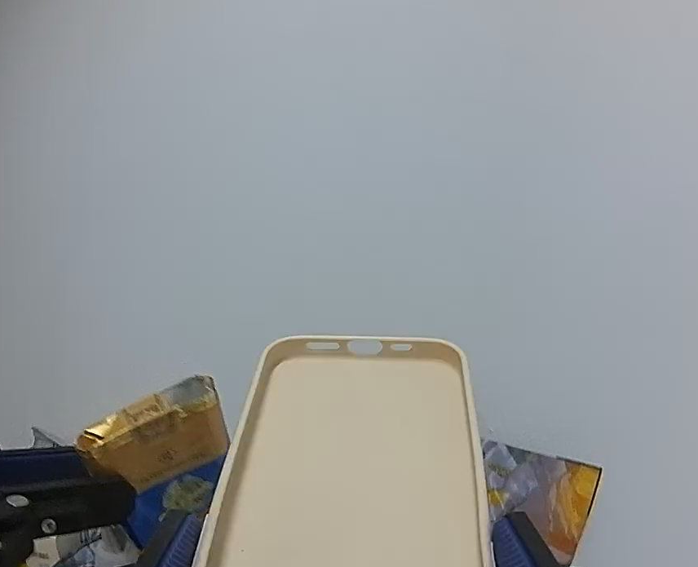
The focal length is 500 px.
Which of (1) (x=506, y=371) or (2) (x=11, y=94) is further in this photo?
(2) (x=11, y=94)

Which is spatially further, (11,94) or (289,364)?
(11,94)

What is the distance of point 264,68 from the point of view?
0.616 metres

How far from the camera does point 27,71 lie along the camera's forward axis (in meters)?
0.947

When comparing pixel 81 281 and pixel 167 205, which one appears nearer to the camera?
pixel 167 205

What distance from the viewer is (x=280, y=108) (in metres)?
0.596

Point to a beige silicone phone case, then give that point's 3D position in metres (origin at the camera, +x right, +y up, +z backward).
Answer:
(352, 536), at (0.001, -0.060, -0.110)

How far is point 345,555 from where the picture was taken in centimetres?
10.5

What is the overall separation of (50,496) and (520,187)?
45.1 cm

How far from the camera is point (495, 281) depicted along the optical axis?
459mm

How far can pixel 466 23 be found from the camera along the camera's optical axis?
50.4 centimetres

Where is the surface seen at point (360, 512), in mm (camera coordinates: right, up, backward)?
(3, -57, -116)

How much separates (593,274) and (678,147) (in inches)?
6.36

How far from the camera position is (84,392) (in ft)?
2.286

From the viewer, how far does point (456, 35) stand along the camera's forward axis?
507 mm

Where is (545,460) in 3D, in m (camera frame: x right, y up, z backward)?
(0.173, -0.147, -0.391)

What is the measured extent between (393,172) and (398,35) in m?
0.179

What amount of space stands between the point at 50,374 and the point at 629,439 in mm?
849

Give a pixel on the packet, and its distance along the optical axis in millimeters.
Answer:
[156, 450], 167 millimeters
